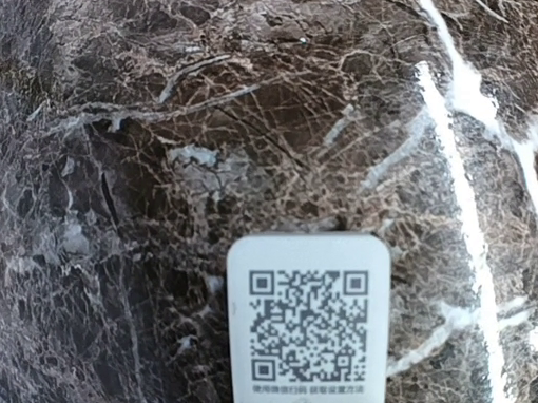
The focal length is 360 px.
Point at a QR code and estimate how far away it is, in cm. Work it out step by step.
Pixel: (311, 314)
Edges: (250, 326), (366, 326)
Apparent size = 366 − 250 = 116 px
Actual size ≈ 2.5 cm
Distance from the camera = focal length × actual size / apparent size = 360 × 2.5 / 116 = 7.8 cm
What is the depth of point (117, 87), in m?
0.10
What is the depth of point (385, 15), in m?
0.10
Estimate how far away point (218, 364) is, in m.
0.10
